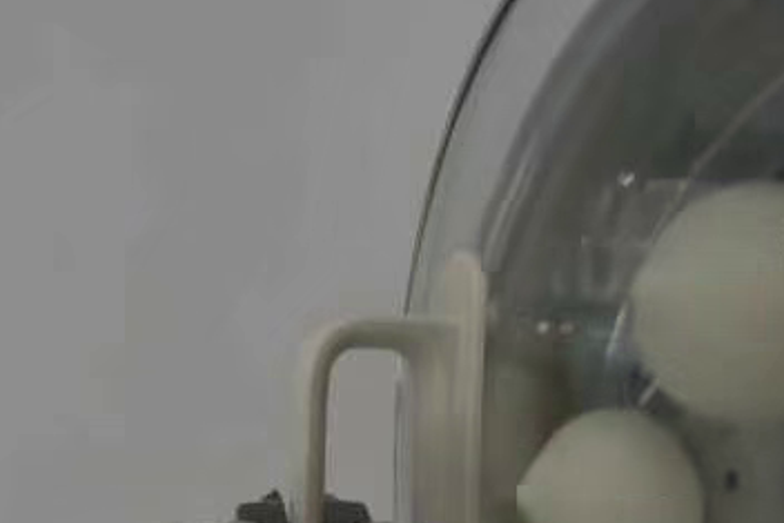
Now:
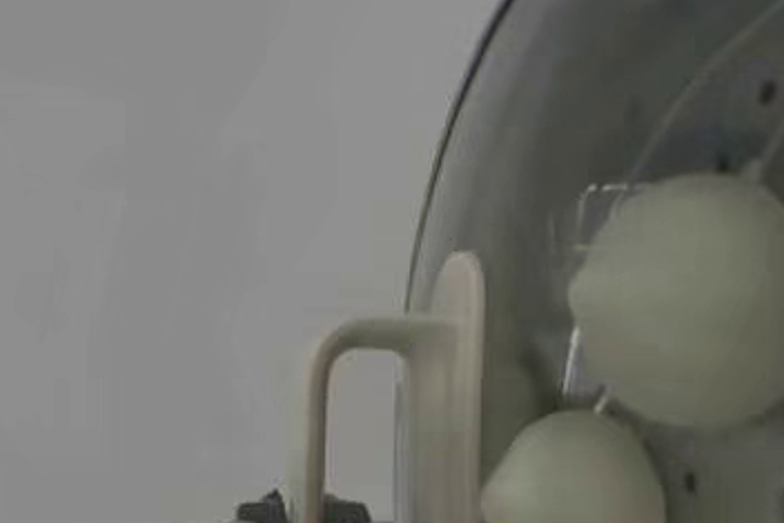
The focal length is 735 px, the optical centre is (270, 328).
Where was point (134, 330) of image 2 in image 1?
[164, 312]
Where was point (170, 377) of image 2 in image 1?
[196, 361]
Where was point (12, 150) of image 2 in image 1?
[59, 125]
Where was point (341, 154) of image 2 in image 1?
[381, 157]
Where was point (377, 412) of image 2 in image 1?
[396, 413]
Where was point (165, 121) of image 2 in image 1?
[212, 110]
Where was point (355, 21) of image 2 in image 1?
[404, 28]
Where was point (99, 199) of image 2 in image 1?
[140, 180]
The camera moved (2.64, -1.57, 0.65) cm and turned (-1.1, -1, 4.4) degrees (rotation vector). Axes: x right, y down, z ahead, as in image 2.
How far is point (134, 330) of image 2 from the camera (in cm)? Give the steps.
In image 1: (164, 312)
Lens distortion: small
With the camera's turn undone = (164, 312) rotated by (1.1, 1, -4.4) degrees = (176, 306)
Parallax in x = 176 - 134 = 42 px
Pixels from centre = 176 - 270 = -94 px
Depth = (focal length * move right - pixels from centre * move ahead) / parallax = (735 * 2.64 - (-94) * 0.65) / 42 = (1940.4 - (-61.1)) / 42 = 2001.5 / 42 = 47.7 cm
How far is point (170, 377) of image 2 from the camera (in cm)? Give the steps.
In image 1: (196, 361)
Lens distortion: small
With the camera's turn undone = (196, 361) rotated by (1.1, 1, -4.4) degrees = (211, 352)
Parallax in x = 211 - 170 = 41 px
Pixels from centre = 211 - 270 = -59 px
Depth = (focal length * move right - pixels from centre * move ahead) / parallax = (735 * 2.64 - (-59) * 0.65) / 41 = (1940.4 - (-38.35)) / 41 = 1978.75 / 41 = 48.3 cm
